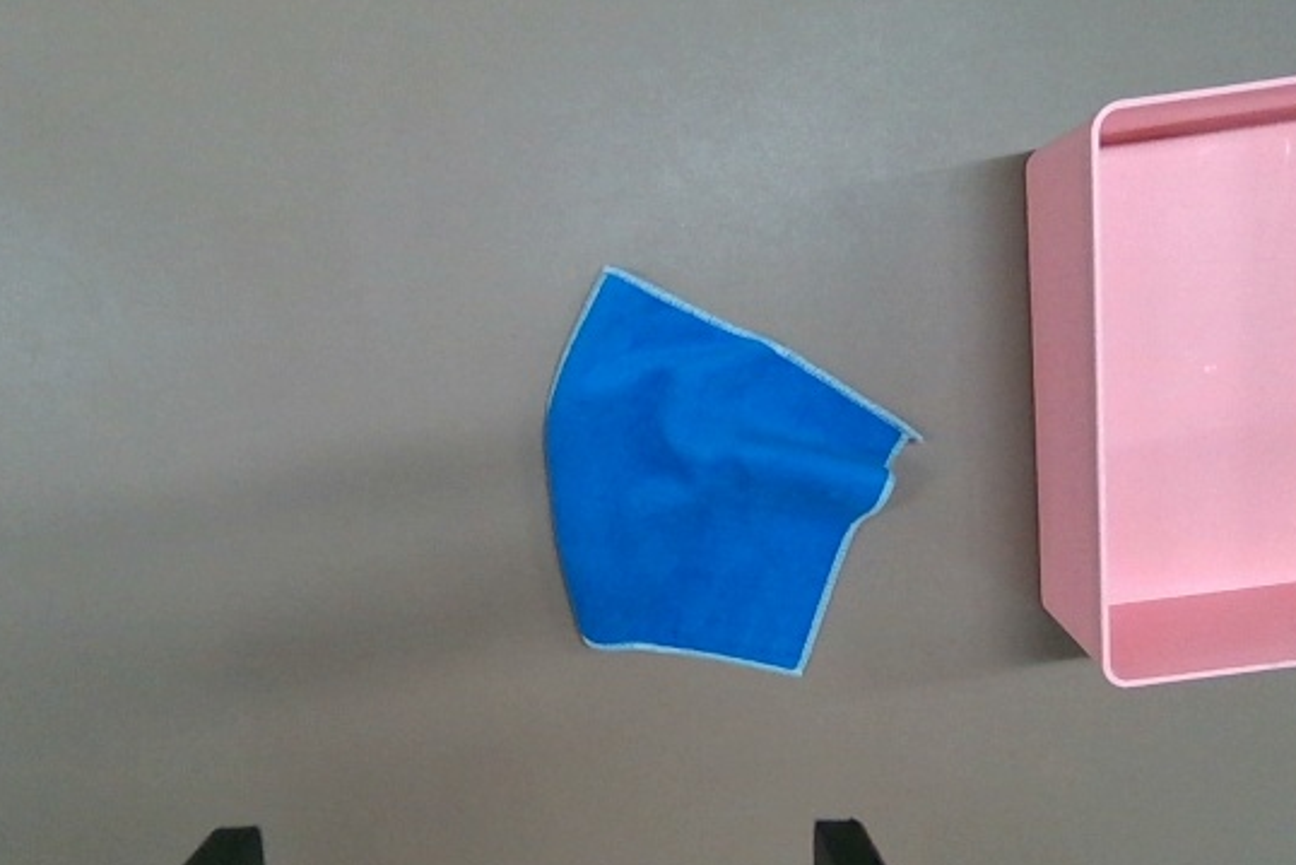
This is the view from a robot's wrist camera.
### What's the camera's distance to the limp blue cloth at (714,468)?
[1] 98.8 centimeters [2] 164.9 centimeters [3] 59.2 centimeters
3

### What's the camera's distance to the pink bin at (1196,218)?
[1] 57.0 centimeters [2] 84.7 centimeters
1

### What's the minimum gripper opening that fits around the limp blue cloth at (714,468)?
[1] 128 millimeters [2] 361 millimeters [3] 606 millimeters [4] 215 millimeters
4

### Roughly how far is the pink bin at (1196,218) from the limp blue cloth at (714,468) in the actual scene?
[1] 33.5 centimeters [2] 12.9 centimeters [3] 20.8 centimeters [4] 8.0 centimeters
1

